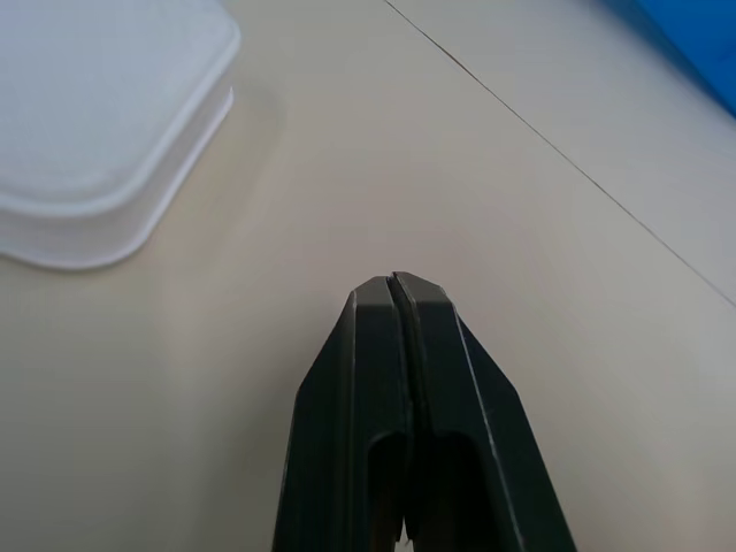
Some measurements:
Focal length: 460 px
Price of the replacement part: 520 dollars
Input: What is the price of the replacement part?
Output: The replacement part costs 520 dollars.
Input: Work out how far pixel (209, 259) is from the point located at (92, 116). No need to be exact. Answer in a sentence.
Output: A straight line from pixel (209, 259) to the point located at (92, 116) would be 4 centimeters long.
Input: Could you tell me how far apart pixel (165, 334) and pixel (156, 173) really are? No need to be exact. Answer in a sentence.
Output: Going straight from pixel (165, 334) to pixel (156, 173) covers 3 centimeters.
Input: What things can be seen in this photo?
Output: A dark gripper, a white object with rounded corners and part of something blue can be seen over a pale surface.
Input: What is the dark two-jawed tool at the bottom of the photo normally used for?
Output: Gripping and picking up objects
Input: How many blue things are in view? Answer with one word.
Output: One
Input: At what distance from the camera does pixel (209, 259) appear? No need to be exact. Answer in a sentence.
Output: The range from the camera to pixel (209, 259) is 11 centimeters.
